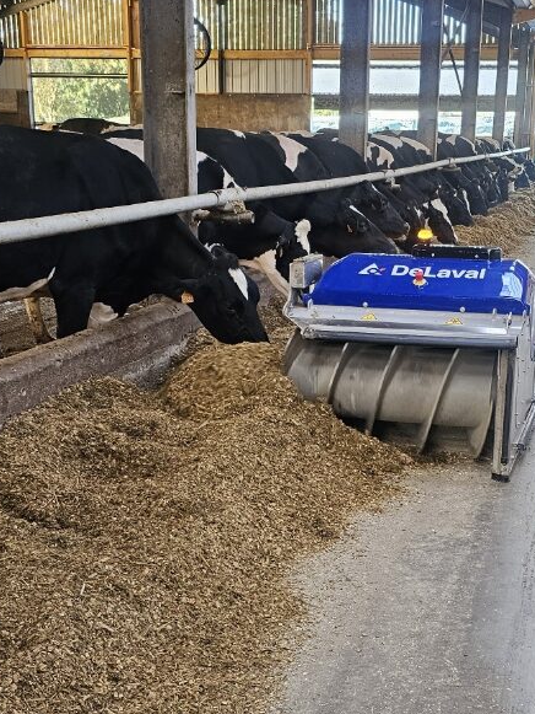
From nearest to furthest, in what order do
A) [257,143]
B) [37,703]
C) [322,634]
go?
[37,703]
[322,634]
[257,143]

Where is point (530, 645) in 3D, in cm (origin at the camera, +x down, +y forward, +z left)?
(87, 306, -80)

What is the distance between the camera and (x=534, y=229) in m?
16.4

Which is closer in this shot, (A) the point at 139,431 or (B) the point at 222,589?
(B) the point at 222,589

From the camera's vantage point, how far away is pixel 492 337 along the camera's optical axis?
444 centimetres

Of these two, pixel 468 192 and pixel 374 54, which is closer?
pixel 468 192

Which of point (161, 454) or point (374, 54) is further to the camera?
point (374, 54)

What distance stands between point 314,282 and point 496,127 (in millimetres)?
24151

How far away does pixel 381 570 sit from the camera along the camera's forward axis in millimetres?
3603

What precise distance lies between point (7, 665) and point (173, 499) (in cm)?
125

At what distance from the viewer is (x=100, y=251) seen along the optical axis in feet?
19.5

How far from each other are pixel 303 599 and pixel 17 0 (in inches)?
1204

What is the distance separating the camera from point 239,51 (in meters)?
30.8

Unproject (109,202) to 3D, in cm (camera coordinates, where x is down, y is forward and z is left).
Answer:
(-87, 625, 90)

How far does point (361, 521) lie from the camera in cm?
404

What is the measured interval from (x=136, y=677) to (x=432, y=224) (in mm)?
10118

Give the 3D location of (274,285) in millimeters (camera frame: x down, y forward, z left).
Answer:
(-552, 8561, -61)

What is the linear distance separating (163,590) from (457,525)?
139cm

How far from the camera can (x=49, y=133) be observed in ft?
20.9

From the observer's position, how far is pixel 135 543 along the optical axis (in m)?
3.39

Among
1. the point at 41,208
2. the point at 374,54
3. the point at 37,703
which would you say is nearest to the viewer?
the point at 37,703

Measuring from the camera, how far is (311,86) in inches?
1208

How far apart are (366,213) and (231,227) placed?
2.71 meters
